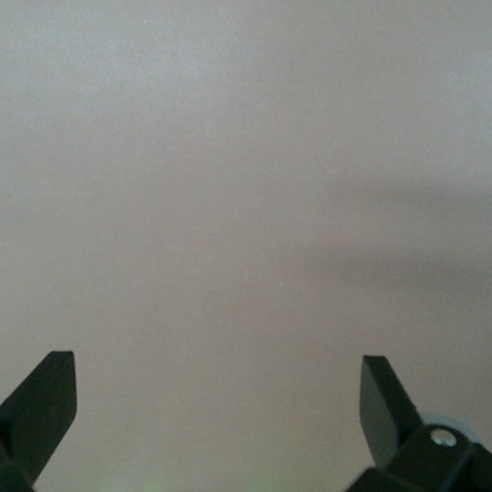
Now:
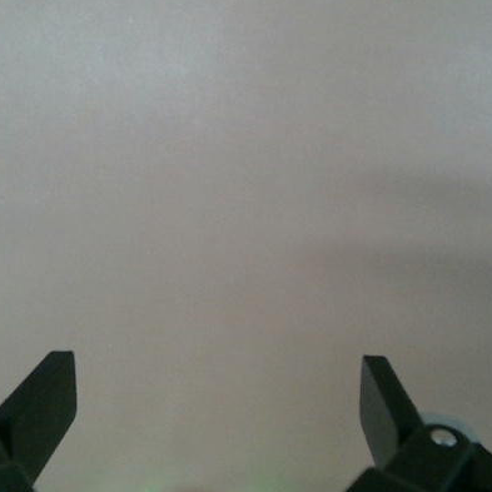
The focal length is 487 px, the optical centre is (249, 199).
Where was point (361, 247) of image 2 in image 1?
[370, 254]
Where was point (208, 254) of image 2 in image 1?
[216, 258]
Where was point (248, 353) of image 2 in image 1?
[254, 359]
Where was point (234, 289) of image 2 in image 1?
[242, 294]
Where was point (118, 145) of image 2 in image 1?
[128, 146]
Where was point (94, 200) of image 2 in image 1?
[103, 201]
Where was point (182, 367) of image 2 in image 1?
[186, 371]
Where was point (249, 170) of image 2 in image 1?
[260, 175]
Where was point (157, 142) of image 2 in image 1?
[168, 144]
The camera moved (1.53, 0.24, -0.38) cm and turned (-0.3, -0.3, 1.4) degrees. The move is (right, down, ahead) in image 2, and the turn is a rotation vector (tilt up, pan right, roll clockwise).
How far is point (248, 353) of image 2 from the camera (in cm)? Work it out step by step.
Same point in image 1: (254, 359)
Lens distortion: small
With the camera's turn undone = (254, 359) rotated by (0.3, 0.3, -1.4) degrees = (260, 356)
Shift in x = 260 - 248 = 12 px
Pixels from centre = 260 - 249 = 11 px
Depth = (focal length · move right - pixels from centre · move ahead) / shift = (487 · 1.53 - 11 · (-0.38)) / 12 = (745.11 - (-4.18)) / 12 = 749.29 / 12 = 62.4 cm
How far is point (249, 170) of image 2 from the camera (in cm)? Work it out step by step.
Same point in image 1: (260, 175)
Lens distortion: small
With the camera's turn undone = (260, 175) rotated by (0.3, 0.3, -1.4) degrees = (262, 172)
Shift in x = 262 - 249 = 13 px
Pixels from centre = 262 - 249 = 13 px
Depth = (focal length · move right - pixels from centre · move ahead) / shift = (487 · 1.53 - 13 · (-0.38)) / 13 = (745.11 - (-4.94)) / 13 = 750.05 / 13 = 57.7 cm
